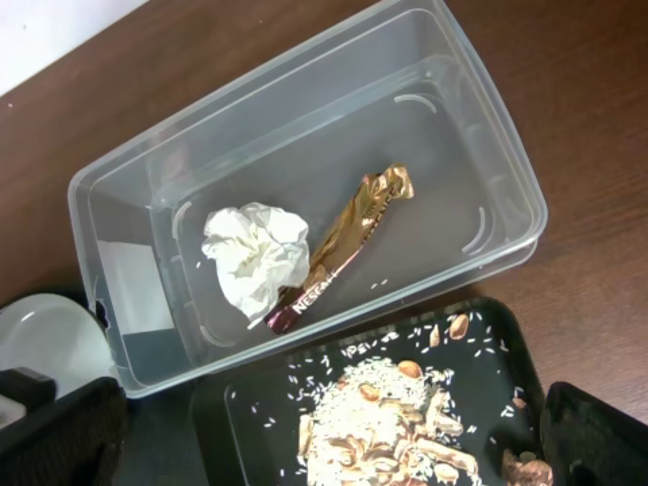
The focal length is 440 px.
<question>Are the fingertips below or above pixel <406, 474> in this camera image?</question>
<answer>above</answer>
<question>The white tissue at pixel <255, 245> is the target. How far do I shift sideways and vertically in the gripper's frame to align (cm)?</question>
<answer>6.2 left, then 7.8 down</answer>
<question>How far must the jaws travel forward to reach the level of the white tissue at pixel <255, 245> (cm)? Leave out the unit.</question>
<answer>24.9</answer>
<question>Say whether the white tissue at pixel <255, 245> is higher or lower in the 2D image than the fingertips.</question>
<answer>higher</answer>
